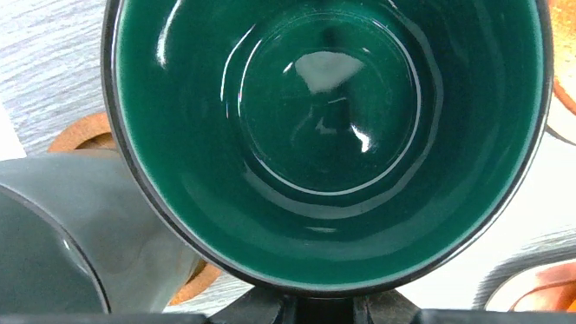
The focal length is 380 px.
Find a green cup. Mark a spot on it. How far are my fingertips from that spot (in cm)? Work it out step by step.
Where the fingertips would meet: at (325, 256), depth: about 14.9 cm
Green cup: at (328, 122), depth: about 14.1 cm
Forward = object depth - fingertip depth = 14.1 - 14.9 = -0.8 cm
Right of the fingertips: about 0.1 cm
Down from the fingertips: about -5.1 cm
Distance = sqrt(forward^2 + right^2 + down^2) = sqrt((-0.8)^2 + 0.1^2 + (-5.1)^2) = 5.2 cm
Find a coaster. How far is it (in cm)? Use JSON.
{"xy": [85, 135], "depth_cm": 19.0}
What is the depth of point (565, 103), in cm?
17.2
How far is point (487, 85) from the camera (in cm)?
10.3
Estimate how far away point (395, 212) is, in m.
0.118
